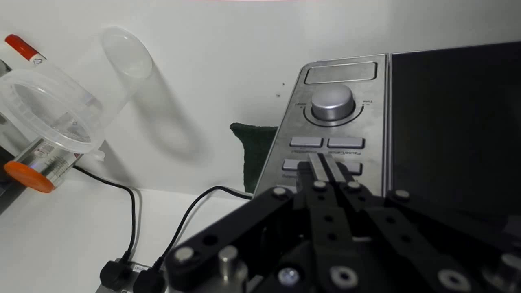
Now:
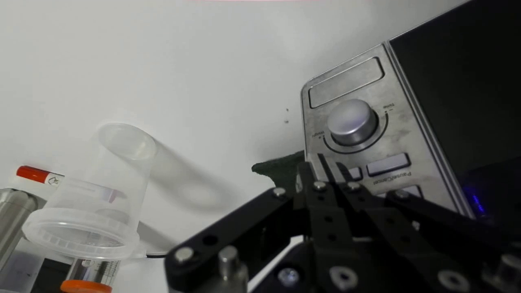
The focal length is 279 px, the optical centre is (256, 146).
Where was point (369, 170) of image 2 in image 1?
[329, 143]
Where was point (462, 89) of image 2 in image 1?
[428, 108]
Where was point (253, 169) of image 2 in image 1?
[231, 126]
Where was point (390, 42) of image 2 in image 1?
[392, 55]
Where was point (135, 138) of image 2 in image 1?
[136, 53]
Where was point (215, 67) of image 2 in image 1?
[237, 15]
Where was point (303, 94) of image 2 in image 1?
[302, 70]
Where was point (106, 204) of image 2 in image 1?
[87, 95]
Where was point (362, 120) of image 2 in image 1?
[341, 102]
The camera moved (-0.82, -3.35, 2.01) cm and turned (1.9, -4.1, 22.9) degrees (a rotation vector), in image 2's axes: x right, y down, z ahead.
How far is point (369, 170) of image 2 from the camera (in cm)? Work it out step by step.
Match in image 1: (329, 143)
Lens distortion: small
Without the rotation = (329, 143) rotated by (-1.9, 4.1, -22.9) degrees = (345, 119)
Parallax in y = 119 - 170 = -51 px
Pixels from centre = 119 - 146 = -27 px
Depth = (focal length * move down - pixels from centre * move ahead) / parallax = (279 * (-3.35) - (-27) * 2.01) / (-51) = (-934.65 - (-54.27)) / (-51) = -880.38 / (-51) = 17.3 cm
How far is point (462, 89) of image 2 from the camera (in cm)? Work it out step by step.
Match in image 1: (428, 108)
Lens distortion: small
Without the rotation = (428, 108) rotated by (-1.9, 4.1, -22.9) degrees = (427, 45)
Parallax in y = 45 - 89 = -44 px
Pixels from centre = 45 - 146 = -101 px
Depth = (focal length * move down - pixels from centre * move ahead) / parallax = (279 * (-3.35) - (-101) * 2.01) / (-44) = (-934.65 - (-203.01)) / (-44) = -731.64 / (-44) = 16.6 cm
